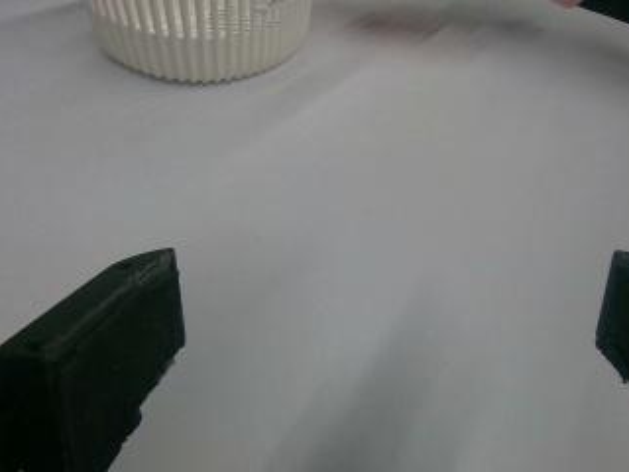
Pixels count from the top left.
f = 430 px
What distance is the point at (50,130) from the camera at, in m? Depth: 0.24 m.
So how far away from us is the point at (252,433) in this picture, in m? Its depth is about 0.15 m.
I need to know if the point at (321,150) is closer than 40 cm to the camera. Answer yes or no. yes
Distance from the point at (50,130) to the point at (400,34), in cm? My estimate is 28 cm.
